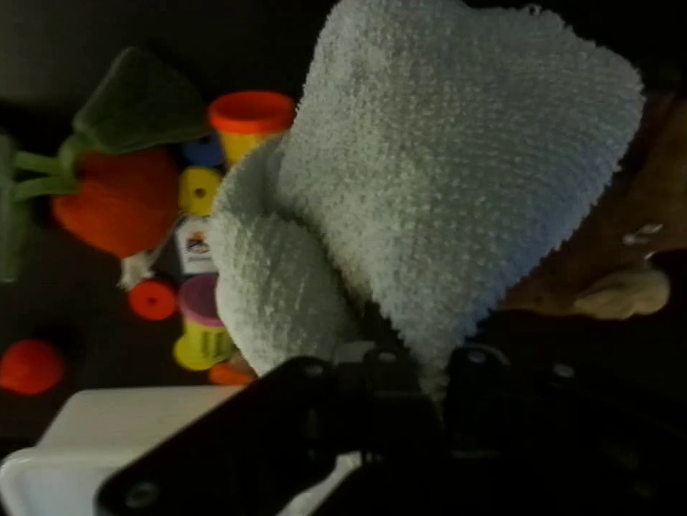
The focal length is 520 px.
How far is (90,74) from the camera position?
322mm

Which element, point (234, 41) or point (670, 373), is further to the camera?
point (670, 373)

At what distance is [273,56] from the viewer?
32.3 cm

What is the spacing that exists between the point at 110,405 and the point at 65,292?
10.6 centimetres

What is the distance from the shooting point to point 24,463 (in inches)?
14.78

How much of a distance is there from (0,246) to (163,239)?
120 millimetres

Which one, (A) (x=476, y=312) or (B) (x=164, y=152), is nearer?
(A) (x=476, y=312)

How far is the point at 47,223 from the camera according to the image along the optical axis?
37.5cm

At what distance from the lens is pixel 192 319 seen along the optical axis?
0.391m

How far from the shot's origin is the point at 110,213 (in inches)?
13.08

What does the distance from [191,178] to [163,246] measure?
0.065 m

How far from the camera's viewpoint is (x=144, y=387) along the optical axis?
46.4cm

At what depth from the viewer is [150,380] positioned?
459 mm

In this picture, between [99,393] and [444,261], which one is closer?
[444,261]

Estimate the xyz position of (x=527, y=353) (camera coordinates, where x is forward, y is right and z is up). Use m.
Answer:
(0.467, 0.159, -0.083)

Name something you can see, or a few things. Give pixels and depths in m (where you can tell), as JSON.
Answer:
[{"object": "white towel", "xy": [461, 144]}, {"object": "purple lid", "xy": [198, 297], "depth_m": 0.388}]

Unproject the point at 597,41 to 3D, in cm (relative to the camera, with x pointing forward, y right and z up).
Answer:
(33.3, 15.4, 13.2)

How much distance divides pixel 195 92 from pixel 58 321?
0.763 feet
